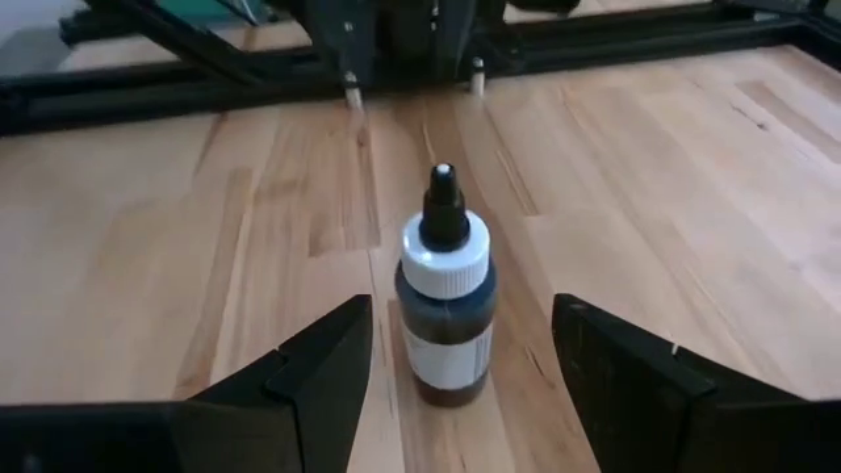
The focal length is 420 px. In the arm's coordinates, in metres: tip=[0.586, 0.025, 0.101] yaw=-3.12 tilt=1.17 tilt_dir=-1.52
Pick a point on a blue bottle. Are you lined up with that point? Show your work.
Blue bottle: at (444, 276)
Where the gripper would land, going straight down: (473, 448)
Error right in the image ~ -0.006 m
Error up in the image ~ 0.014 m
Image right, in the arm's axes = (cos(yaw), sin(yaw)) = (cos(-3.12), sin(-3.12)) = (-1.000, -0.022)
Image up, in the arm's axes = (-sin(yaw), cos(yaw)) = (0.022, -1.000)
Move = error right * image right + error up * image up = -0.006 * (-1.000, -0.022) + 0.014 * (0.022, -1.000) = (0.006, -0.014) m
Goal = tip + move = (0.586, 0.025) + (0.006, -0.014) = (0.592, 0.011) m
Distance to move = sqrt(0.006**2 + (-0.014)**2) = 0.015 m
Lined up (within 0.02 m)? 0.015 < 0.02, so yes
